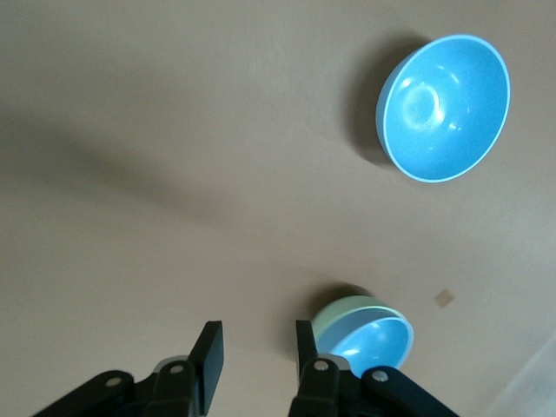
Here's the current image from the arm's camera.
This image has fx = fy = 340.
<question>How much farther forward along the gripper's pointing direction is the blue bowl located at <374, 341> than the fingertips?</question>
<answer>27.0 centimetres</answer>
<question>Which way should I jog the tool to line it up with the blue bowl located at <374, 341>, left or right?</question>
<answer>right</answer>
